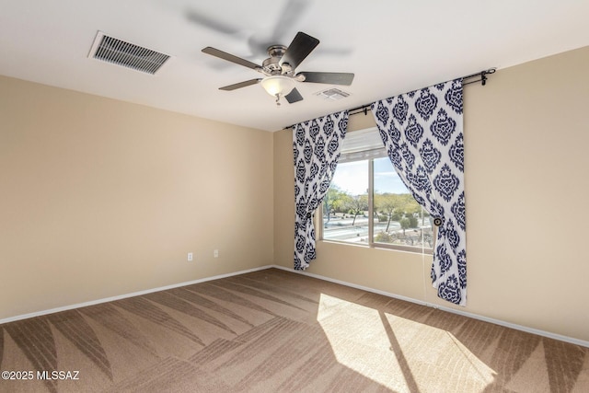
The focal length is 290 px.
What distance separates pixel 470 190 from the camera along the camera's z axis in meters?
3.11

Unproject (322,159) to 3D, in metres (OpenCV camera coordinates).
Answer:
(0.43, -0.56, 4.45)

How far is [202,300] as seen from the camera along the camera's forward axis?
3.65 metres

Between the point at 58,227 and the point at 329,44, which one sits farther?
the point at 58,227

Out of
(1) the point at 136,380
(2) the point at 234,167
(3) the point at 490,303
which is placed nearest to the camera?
(1) the point at 136,380

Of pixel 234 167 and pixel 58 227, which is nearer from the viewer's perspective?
pixel 58 227

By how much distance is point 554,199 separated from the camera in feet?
8.67

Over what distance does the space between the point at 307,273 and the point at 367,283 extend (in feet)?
3.62

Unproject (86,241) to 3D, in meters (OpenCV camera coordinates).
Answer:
(-2.48, 0.54, 3.50)

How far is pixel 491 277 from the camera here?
2977mm

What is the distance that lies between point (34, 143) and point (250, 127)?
289cm

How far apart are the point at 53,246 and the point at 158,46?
254 cm

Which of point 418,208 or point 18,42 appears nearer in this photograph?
point 18,42

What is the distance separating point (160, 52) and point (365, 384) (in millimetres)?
3064

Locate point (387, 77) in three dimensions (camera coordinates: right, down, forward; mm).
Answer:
(981, -1246, 3076)

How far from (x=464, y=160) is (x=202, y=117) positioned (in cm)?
359

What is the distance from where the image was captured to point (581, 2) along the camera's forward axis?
193cm

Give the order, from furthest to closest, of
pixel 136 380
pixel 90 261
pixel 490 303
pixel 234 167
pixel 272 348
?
pixel 234 167 > pixel 90 261 > pixel 490 303 > pixel 272 348 > pixel 136 380

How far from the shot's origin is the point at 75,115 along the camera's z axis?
342 centimetres

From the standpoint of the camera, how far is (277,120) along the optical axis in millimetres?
4648

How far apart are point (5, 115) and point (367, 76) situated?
3.76 metres

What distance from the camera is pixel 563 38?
2361mm

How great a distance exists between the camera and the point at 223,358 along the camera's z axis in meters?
2.35
